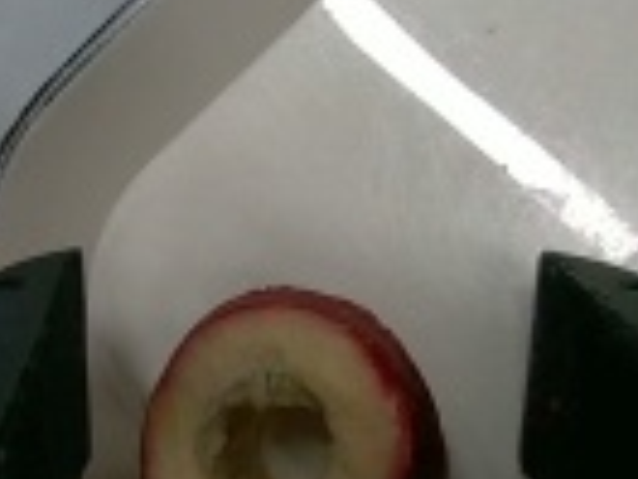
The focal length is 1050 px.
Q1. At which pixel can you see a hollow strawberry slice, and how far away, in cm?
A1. x=292, y=447, 10.3 cm

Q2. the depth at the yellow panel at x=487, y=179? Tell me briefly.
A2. This photo doesn't show any yellow panel.

